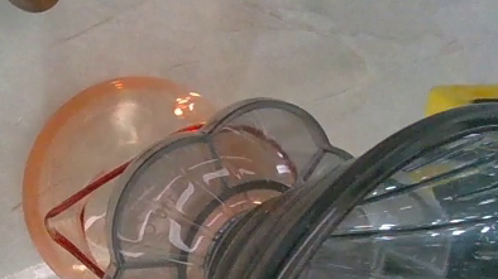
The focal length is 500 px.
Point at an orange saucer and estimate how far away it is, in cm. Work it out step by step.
Position in the image: (66, 184)
Edges: (41, 255), (155, 77)
Size in the image = √((155 - 41)² + (255 - 77)²) = 211 px
Real size ≈ 9.9 cm
Distance = focal length · real size / size in the image = 500 · 9.9 / 211 = 23.5 cm
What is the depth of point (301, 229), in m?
0.072
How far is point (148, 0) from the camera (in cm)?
23.0
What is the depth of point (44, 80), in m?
0.215
